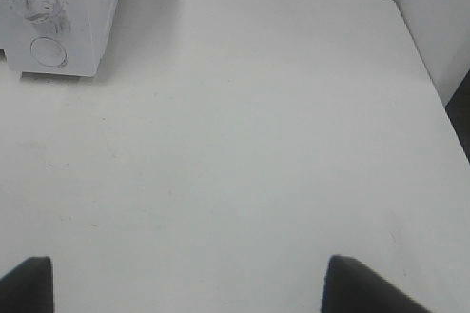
Prompt: What's the straight-line gap from fingertip to the round button at column 48, row 51?
Response: Approximately 42.6 centimetres

